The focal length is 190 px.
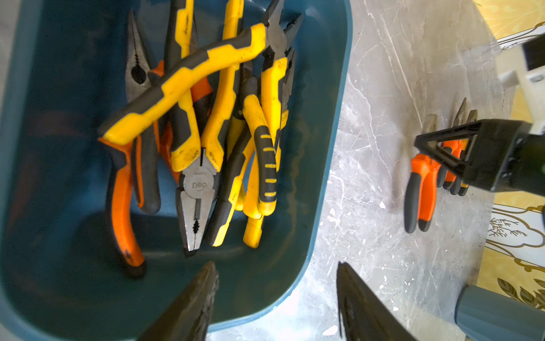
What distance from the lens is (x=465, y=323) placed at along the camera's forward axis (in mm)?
444

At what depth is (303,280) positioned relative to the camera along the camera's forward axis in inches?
9.14

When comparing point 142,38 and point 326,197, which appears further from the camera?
point 326,197

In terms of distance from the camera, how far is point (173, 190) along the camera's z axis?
0.508ft

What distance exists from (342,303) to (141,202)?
122 millimetres

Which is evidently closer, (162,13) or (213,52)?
(213,52)

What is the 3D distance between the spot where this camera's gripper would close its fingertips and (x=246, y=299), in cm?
6.1

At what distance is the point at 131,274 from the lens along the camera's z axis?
12.7 centimetres

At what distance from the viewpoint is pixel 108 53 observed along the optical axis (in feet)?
0.410

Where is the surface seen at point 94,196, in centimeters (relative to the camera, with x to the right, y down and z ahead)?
(-12.3, 2.0, 13.0)

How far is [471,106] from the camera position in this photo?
1.330 ft

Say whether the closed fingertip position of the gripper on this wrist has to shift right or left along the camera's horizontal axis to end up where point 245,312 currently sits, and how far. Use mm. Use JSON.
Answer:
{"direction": "left", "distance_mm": 19}

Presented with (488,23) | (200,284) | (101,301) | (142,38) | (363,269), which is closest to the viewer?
(200,284)

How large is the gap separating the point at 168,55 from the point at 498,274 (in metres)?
0.867

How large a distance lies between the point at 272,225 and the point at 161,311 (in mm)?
97

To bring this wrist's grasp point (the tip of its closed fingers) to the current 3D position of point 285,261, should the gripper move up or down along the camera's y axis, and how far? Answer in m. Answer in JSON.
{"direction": "down", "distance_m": 0.021}

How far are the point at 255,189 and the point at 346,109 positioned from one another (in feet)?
0.538

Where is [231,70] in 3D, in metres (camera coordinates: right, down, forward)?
(-0.032, -0.065, 0.140)

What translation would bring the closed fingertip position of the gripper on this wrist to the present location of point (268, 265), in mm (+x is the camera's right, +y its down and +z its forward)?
(-5, 27, 61)

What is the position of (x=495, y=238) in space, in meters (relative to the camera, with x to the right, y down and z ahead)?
(0.629, 0.196, 0.540)

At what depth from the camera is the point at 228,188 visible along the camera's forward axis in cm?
14.6

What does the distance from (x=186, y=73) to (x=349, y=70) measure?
204 mm

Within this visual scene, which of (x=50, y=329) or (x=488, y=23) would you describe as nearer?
(x=50, y=329)

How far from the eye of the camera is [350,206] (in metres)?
0.258

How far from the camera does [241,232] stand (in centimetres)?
18.5

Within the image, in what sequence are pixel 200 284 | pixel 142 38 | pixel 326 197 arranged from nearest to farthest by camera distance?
pixel 200 284 → pixel 142 38 → pixel 326 197
